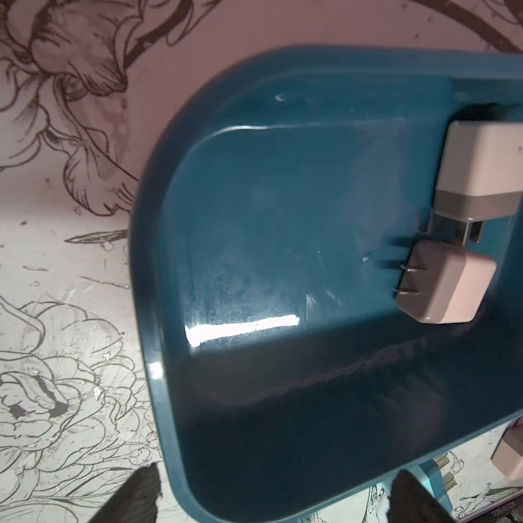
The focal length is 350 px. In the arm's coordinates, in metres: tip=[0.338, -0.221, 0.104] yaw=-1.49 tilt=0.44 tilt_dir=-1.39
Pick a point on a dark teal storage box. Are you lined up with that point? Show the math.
Dark teal storage box: at (152, 290)
Spot straight below the gripper: (199, 330)
Error right in the picture ~ -0.023 m
Error up in the picture ~ 0.050 m
Picture right, in the arm's axes = (cos(yaw), sin(yaw)) = (cos(-1.49), sin(-1.49)) = (0.081, -0.997)
Picture up, in the arm's axes = (-sin(yaw), cos(yaw)) = (0.997, 0.081)
Move = error right * picture right + error up * picture up = -0.023 * (0.081, -0.997) + 0.050 * (0.997, 0.081) = (0.048, 0.027) m
Target = tip + move = (0.338, -0.221) + (0.048, 0.027) = (0.386, -0.194) m
Distance to move = sqrt(0.048**2 + 0.027**2) = 0.055 m
Lined up (within 0.02 m)? 0.055 >= 0.02, so no
